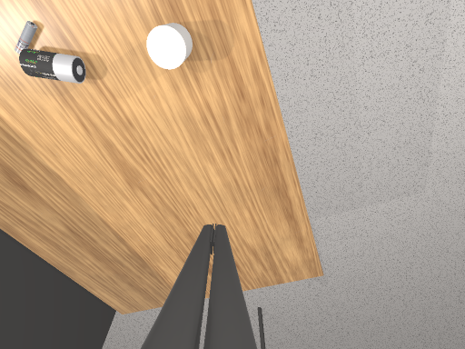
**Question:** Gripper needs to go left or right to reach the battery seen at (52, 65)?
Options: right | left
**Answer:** left

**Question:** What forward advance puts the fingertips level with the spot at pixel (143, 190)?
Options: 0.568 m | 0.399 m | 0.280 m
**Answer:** 0.280 m

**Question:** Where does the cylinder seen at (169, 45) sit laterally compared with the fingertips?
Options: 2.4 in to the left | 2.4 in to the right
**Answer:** 2.4 in to the left

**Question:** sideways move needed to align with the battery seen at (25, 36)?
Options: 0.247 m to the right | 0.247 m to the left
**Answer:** 0.247 m to the left

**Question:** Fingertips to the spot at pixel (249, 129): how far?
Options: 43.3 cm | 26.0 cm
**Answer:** 26.0 cm

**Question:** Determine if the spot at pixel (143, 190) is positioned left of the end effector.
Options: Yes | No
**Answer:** Yes

